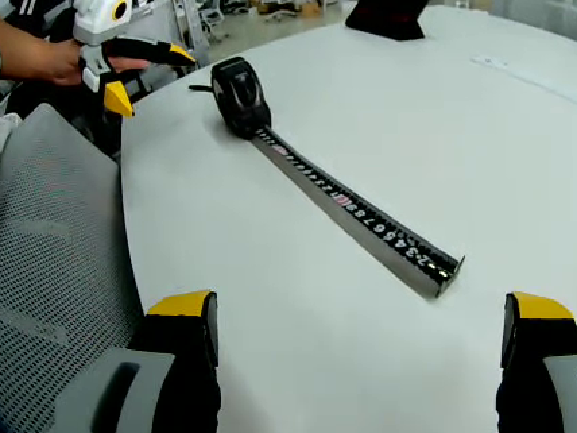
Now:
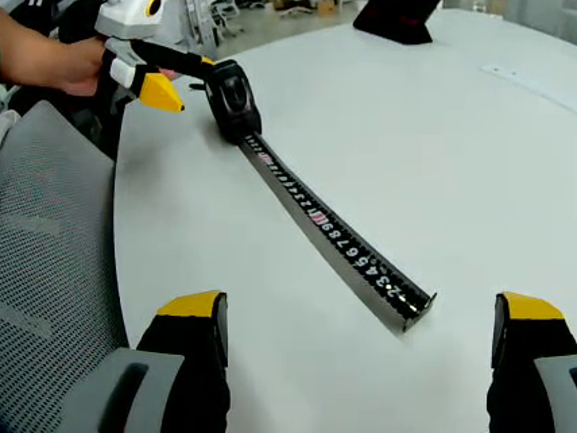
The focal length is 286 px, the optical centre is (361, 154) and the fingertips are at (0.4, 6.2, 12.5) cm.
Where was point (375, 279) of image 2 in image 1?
[404, 251]
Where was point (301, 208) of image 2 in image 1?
[323, 192]
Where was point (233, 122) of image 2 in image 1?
[244, 117]
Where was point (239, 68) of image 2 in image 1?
[247, 64]
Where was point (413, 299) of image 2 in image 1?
[442, 266]
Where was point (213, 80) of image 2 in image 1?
[222, 77]
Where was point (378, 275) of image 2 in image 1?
[406, 248]
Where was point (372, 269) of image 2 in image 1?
[400, 241]
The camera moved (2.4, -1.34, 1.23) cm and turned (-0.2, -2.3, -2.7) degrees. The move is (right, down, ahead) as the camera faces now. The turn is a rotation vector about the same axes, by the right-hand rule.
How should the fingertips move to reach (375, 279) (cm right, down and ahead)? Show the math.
Same point in image 1: (404, 251)
Lens distortion: small
Without the rotation = (404, 251) rotated by (0.2, 2.3, 2.7) degrees = (411, 253)
Parallax in x = 411 - 375 = 36 px
Pixels from centre = 411 - 361 = 50 px
Depth = (focal length * move right - pixels from centre * move ahead) / parallax = (286 * 2.4 - 50 * 1.23) / 36 = (686.4 - 61.5) / 36 = 624.9 / 36 = 17.4 cm
Right of the camera ~ 0.9 cm
Down from the camera ~ 8.1 cm
From the fingertips = (right, down, depth) - fingertips = (0.9, 8.1, 17.4) - (0.4, 6.2, 12.5) = (0.5, 1.9, 4.9) cm
If I closed now, would that point be between the fingertips? no
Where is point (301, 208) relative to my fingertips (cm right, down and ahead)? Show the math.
Same point in image 1: (323, 192)
Lens distortion: small
Without the rotation = (323, 192) rotated by (0.2, 2.3, 2.7) degrees = (333, 189)
Parallax in x = 333 - 301 = 32 px
Pixels from centre = 333 - 361 = -28 px
Depth = (focal length * move right - pixels from centre * move ahead) / parallax = (286 * 2.4 - (-28) * 1.23) / 32 = (686.4 - (-34.44)) / 32 = 720.84 / 32 = 22.5 cm
Right of the camera ~ -4.9 cm
Down from the camera ~ 4.3 cm
From the fingertips = (right, down, depth) - fingertips = (-4.9, 4.3, 22.5) - (0.4, 6.2, 12.5) = (-5.3, -1.9, 10.0) cm
If I closed now, would that point be between the fingertips? no
